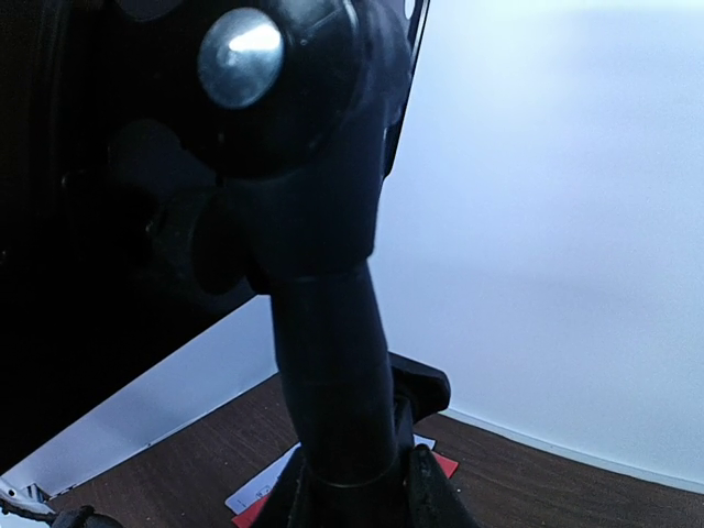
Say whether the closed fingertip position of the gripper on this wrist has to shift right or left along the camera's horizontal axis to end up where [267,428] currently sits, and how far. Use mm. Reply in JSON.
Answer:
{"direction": "left", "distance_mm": 172}

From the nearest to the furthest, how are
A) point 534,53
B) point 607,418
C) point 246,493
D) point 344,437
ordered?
point 344,437
point 534,53
point 607,418
point 246,493

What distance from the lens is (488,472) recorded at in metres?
0.491

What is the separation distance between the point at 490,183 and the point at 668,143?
254 mm

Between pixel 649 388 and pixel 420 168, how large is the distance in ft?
1.582

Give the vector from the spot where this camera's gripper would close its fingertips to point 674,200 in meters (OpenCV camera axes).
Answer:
(0.373, -0.127, 0.233)

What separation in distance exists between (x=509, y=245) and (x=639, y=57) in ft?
1.030

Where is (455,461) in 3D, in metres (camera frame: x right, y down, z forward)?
(0.158, 0.320, 0.527)

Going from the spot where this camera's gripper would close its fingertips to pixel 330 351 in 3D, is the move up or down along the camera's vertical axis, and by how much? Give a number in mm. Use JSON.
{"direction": "up", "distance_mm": 40}

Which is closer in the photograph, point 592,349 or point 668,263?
point 668,263

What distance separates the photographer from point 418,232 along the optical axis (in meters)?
0.605

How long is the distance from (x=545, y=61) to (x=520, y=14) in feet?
0.237

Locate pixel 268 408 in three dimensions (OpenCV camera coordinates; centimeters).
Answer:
(-17.9, 29.7, 70.3)

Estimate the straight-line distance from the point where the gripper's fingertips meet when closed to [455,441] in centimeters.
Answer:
56.3

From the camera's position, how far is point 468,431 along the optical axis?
0.585 metres

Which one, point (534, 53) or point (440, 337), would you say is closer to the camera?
point (534, 53)

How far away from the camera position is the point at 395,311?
68.7cm

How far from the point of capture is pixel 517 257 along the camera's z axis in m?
0.497

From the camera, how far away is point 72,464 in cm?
50.1

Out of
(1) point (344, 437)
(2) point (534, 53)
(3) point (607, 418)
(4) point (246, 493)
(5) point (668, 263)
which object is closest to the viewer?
(1) point (344, 437)

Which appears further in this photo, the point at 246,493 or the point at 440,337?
the point at 440,337

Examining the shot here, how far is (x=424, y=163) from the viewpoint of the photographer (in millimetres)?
560

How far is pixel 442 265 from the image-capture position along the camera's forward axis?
1.936ft

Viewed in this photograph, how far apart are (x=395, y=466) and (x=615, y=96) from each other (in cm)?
46.9

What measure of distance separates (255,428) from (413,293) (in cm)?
39.3

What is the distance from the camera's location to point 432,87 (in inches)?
19.99

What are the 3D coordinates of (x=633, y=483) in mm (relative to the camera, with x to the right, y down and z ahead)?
(420, 337, 389)
